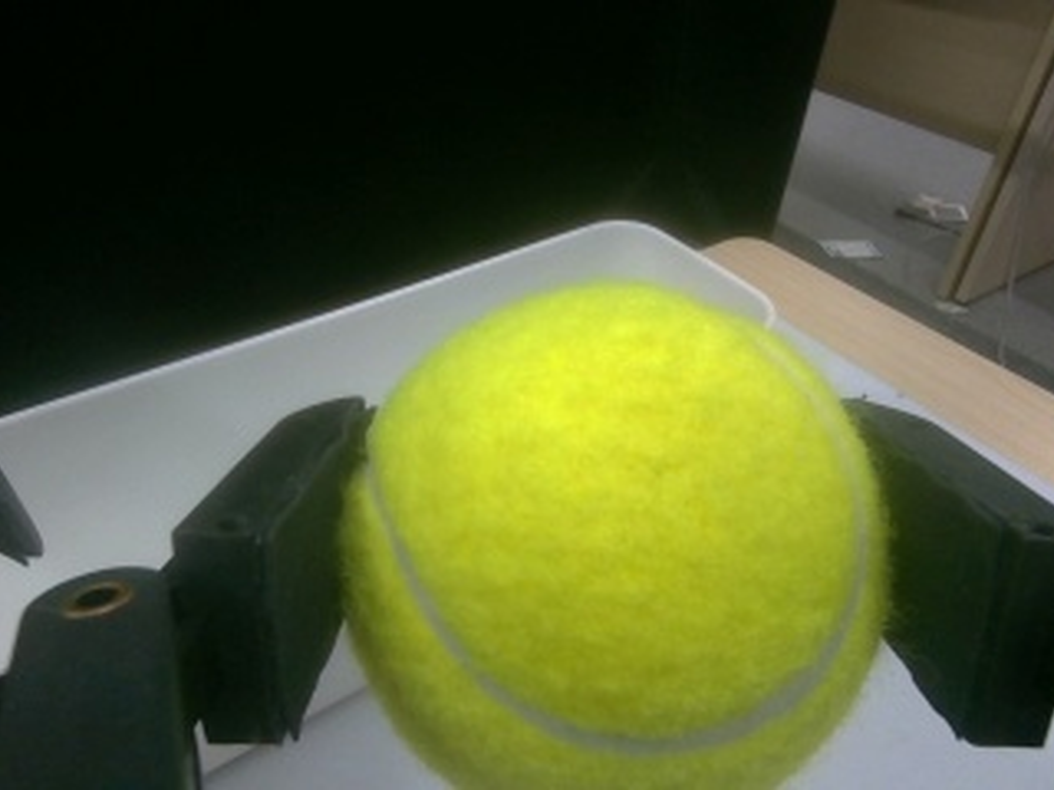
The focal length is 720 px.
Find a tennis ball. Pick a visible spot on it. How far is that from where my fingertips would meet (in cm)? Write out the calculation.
Where the fingertips would meet: at (591, 449), depth ≈ 11.2 cm
Tennis ball: at (610, 538), depth ≈ 7.2 cm
Ahead = object depth - fingertip depth = 7.2 - 11.2 = -4.0 cm
Right of the fingertips ≈ -0.1 cm
Down from the fingertips ≈ 0.6 cm
Distance = sqrt(ahead^2 + right^2 + down^2) = sqrt((-4.0)^2 + (-0.1)^2 + 0.6^2) = 4.0 cm
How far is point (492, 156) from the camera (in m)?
1.29
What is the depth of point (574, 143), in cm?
135.3
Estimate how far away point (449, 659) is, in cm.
7.6
